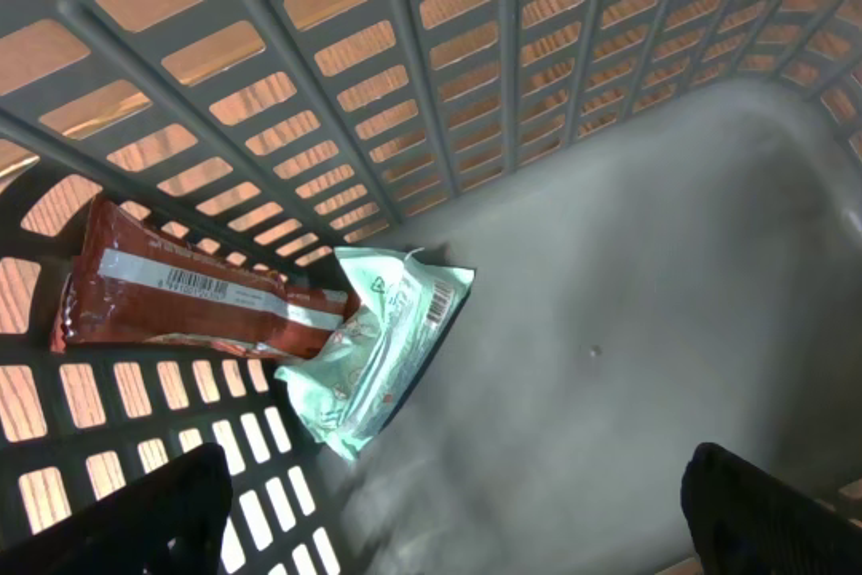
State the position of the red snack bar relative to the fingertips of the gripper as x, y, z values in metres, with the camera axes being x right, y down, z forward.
(-0.109, -0.032, 0.093)

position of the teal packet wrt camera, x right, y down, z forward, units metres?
(-0.054, 0.050, 0.269)

